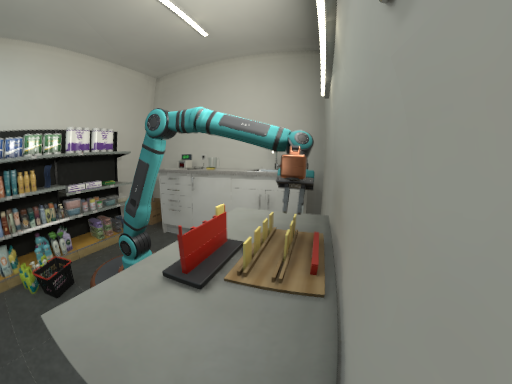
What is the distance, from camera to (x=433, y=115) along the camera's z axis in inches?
3.17

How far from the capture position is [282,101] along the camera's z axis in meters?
2.416

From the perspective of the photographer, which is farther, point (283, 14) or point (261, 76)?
point (261, 76)

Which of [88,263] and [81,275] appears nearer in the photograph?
[81,275]

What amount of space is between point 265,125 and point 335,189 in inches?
14.73

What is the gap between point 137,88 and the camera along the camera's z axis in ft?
8.649

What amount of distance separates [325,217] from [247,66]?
8.249ft

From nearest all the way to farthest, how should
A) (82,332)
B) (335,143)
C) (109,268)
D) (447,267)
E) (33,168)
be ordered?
(447,267) → (82,332) → (335,143) → (109,268) → (33,168)

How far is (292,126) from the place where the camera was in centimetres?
243.3

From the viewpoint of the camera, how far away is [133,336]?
8.50 inches

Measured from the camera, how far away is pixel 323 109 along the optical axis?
2.274 m

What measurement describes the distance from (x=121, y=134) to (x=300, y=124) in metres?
2.666

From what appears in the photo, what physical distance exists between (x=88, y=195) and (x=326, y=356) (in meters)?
3.010

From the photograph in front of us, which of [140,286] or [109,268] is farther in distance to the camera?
[109,268]

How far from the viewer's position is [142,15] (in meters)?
1.224

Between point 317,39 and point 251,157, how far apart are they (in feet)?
5.952

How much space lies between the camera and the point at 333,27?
465 millimetres

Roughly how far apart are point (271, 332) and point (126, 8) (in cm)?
249.6

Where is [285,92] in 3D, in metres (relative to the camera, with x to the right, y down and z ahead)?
(0.388, -1.309, 2.383)

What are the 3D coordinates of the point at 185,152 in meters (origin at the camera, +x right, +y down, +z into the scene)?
(-1.118, -0.626, 2.986)

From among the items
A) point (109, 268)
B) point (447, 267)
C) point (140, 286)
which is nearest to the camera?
point (447, 267)

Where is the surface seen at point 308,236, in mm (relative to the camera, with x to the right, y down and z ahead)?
(181, 154, 660)

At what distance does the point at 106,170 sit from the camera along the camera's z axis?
2.313 metres
